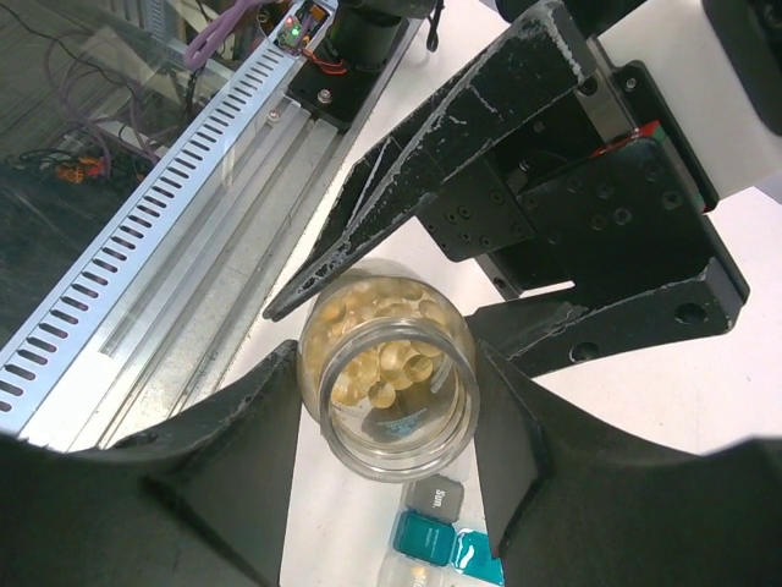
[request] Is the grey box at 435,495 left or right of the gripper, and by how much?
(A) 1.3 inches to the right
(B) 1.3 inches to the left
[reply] (A)
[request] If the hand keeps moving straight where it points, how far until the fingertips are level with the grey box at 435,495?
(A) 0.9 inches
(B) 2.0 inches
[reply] (A)
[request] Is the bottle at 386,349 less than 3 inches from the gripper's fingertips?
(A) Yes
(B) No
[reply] (A)
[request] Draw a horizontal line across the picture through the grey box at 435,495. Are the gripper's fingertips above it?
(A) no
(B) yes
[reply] (B)
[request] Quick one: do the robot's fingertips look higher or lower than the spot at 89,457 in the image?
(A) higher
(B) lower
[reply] (A)
